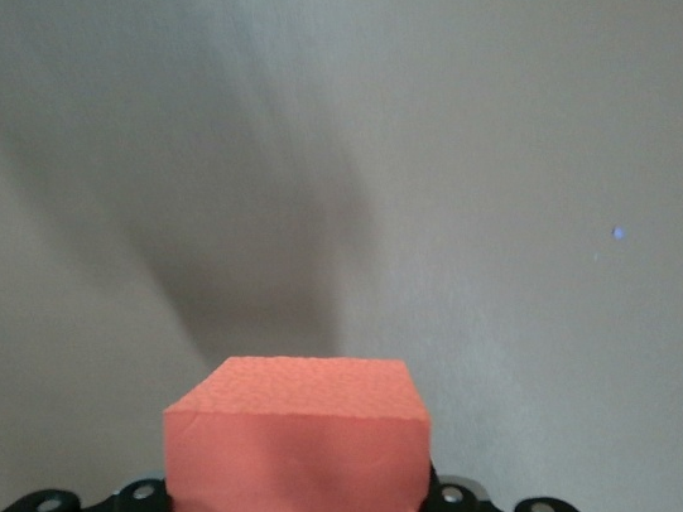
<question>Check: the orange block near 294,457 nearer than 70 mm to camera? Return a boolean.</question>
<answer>false</answer>
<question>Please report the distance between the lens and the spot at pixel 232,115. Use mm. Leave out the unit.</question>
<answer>214</answer>
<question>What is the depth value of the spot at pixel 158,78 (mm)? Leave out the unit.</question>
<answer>210</answer>
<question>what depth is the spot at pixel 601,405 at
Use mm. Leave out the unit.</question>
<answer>243</answer>
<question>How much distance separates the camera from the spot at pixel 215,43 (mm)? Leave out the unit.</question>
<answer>209</answer>
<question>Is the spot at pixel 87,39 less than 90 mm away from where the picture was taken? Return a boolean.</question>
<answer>false</answer>
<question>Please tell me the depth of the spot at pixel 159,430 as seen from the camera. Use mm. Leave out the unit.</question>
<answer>237</answer>
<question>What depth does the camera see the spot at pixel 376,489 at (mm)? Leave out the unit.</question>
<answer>103</answer>
